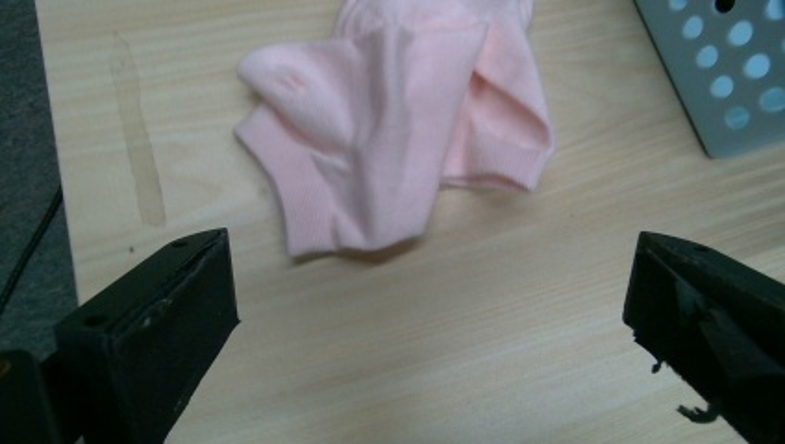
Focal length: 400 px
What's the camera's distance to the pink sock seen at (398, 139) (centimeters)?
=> 18.1
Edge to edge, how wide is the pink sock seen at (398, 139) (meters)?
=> 0.093
